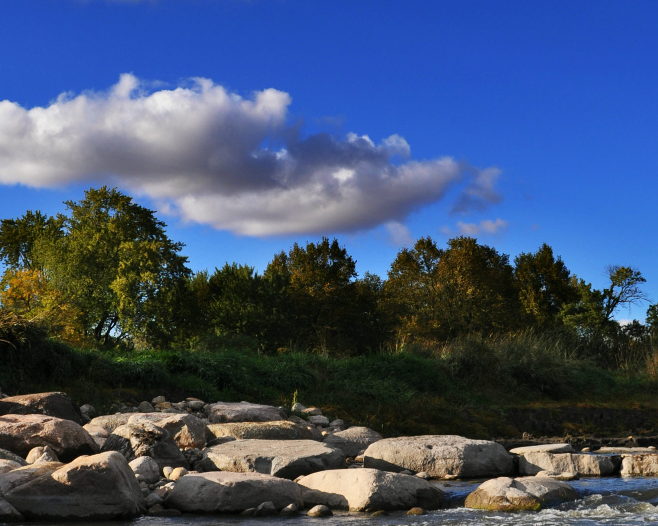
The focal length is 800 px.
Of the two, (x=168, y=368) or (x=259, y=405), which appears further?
(x=168, y=368)

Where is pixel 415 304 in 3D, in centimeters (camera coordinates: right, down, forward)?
(371, 184, 3457)

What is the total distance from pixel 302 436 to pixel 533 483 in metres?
4.75

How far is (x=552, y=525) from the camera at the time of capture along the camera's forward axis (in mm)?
7716

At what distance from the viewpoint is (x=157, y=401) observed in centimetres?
1647

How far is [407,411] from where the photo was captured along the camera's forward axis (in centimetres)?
1955

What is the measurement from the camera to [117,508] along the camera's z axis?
27.7 feet

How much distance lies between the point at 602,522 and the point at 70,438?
6.56 metres

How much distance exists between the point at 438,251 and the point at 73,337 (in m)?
21.3

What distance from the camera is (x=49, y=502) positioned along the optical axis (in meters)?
8.29

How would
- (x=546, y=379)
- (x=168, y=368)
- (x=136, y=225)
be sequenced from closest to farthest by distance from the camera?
1. (x=168, y=368)
2. (x=546, y=379)
3. (x=136, y=225)

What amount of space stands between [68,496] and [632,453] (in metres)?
9.67

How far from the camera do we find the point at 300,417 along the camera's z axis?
56.0ft

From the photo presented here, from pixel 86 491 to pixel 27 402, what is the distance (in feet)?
14.8

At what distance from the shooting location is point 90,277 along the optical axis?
31.9 metres

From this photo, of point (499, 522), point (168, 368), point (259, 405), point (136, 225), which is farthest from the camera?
point (136, 225)

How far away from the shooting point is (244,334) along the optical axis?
35605mm

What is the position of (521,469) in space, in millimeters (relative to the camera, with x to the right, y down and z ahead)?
(2995, 3227, 12442)

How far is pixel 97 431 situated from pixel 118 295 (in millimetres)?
20347

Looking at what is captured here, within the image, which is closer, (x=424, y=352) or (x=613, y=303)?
(x=424, y=352)

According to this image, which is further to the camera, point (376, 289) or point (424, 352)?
point (376, 289)

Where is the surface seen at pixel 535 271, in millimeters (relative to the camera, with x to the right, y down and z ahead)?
(12113, 525, 47561)

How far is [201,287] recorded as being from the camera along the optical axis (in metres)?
40.2
